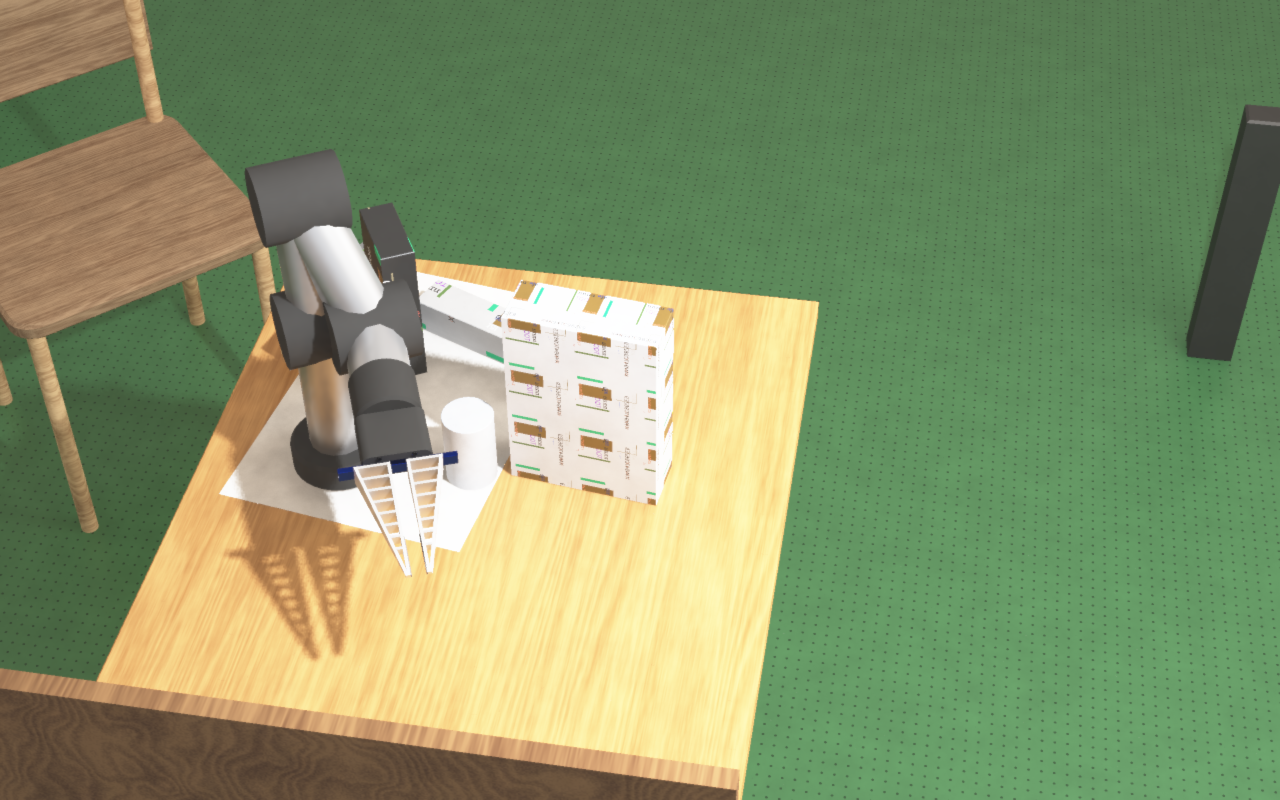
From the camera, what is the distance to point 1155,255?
149.34 inches

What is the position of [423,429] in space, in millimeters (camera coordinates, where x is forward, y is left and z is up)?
(1878, 209, -28)

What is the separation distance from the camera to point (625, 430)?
6.616 ft

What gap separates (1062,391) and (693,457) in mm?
1548

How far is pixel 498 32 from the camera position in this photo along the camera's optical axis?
172.42 inches

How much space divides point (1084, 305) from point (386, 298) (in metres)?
2.053

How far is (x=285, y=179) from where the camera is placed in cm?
187.9

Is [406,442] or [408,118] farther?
[408,118]

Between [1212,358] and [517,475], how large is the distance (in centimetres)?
188.0

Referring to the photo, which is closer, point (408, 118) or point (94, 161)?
point (94, 161)

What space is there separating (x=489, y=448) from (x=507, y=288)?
13.09 inches

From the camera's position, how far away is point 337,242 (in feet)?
6.274

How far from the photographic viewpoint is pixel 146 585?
2000mm

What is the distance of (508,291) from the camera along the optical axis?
2.341 metres

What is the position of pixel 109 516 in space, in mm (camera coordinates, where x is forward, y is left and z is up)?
(3290, 897, -197)

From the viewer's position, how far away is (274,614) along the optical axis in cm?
197.1

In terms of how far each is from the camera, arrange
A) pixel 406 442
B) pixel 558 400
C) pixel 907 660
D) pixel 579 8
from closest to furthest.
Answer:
pixel 406 442, pixel 558 400, pixel 907 660, pixel 579 8
